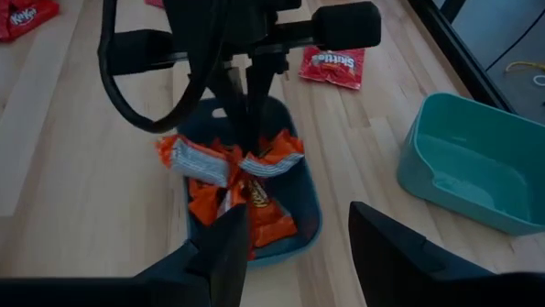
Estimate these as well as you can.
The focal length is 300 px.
The red packet — depth? A rough figure will do. Tell me briefly. Answer: 39 centimeters from the camera.
Are you pointing at the bin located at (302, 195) closely enough that the miss is under 5 centimeters? Answer: no
The red packet, left of the hand or right of it? Tell me briefly. Answer: Right!
Up or down from the gripper's aim in the wrist cam: how far to the red packet? A rough figure will do. Tell me briefly. Answer: The red packet is 4 centimeters up.
How far does the arm still need to advance before the fingertips are even with the bin? A rough figure will do. Tell me briefly. Answer: It's 13 centimeters.
